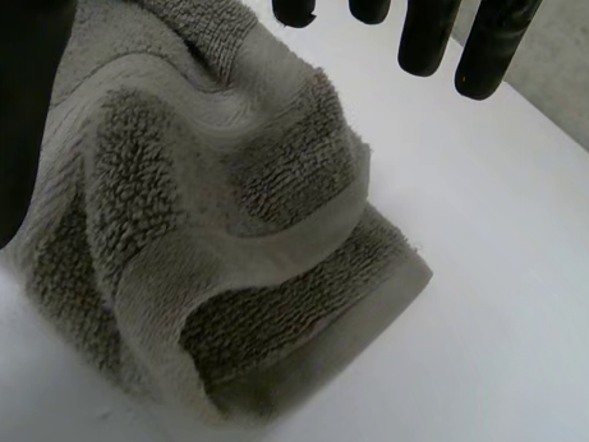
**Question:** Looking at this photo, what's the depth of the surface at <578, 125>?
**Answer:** about 0.547 m

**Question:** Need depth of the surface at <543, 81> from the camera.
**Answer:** about 0.548 m

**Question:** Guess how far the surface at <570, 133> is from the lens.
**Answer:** about 0.553 m

